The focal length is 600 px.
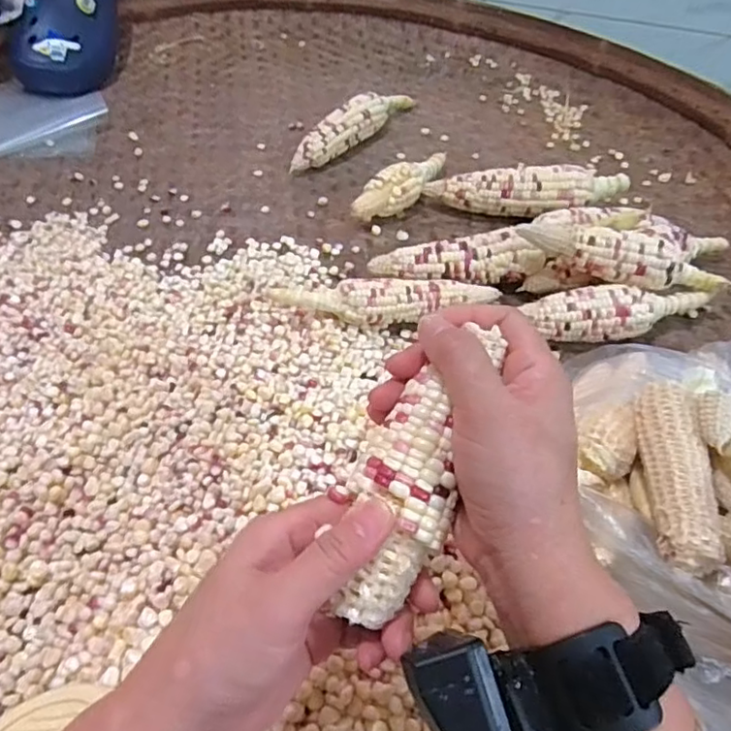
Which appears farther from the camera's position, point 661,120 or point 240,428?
point 661,120

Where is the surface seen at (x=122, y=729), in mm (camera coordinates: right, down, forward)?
(-88, 132, 217)

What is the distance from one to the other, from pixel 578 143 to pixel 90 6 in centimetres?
72.1

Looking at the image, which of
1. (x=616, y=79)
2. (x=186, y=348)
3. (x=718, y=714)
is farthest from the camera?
(x=616, y=79)

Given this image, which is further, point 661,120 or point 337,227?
point 661,120

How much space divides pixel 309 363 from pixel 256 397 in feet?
0.200

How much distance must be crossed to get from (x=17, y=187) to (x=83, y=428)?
0.436 m

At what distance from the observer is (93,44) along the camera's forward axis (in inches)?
34.76

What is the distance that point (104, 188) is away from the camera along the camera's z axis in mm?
751

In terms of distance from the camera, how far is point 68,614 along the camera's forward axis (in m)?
0.382

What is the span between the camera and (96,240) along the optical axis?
657 millimetres

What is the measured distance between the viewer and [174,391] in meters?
0.499

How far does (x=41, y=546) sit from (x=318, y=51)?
89.9cm

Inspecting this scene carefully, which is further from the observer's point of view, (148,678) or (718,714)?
(718,714)

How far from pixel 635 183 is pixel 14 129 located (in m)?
0.821

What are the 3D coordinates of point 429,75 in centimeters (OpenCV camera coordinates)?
(10.4, -46.9, 96.6)

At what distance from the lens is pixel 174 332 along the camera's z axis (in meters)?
0.547

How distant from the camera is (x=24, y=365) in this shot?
51.4cm

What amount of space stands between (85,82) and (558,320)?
0.782m

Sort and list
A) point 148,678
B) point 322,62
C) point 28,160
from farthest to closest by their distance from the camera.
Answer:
point 322,62, point 28,160, point 148,678

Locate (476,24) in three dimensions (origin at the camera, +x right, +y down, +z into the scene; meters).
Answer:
(0.181, -0.557, 0.977)

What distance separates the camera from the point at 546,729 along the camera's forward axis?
0.229 meters

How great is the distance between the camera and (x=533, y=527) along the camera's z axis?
23.3 centimetres
